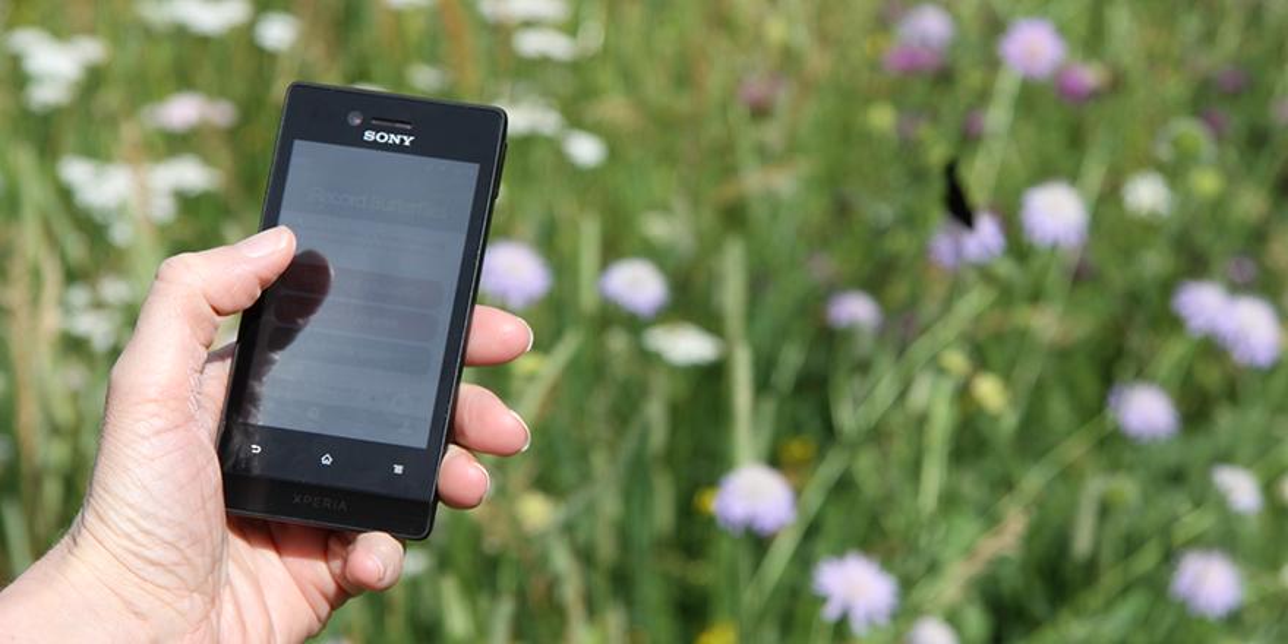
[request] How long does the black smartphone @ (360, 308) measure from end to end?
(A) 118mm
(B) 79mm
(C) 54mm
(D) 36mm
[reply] (A)
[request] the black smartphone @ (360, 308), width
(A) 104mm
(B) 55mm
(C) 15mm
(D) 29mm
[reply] (B)
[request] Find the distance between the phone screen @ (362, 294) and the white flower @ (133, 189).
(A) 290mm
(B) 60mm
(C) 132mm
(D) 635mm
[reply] (A)
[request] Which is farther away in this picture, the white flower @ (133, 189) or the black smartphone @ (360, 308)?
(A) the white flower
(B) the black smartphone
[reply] (A)
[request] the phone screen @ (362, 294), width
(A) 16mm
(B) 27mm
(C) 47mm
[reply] (C)
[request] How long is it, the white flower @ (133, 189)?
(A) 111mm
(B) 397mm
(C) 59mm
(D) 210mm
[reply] (C)
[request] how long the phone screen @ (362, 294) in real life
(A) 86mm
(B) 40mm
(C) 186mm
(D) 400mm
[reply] (A)
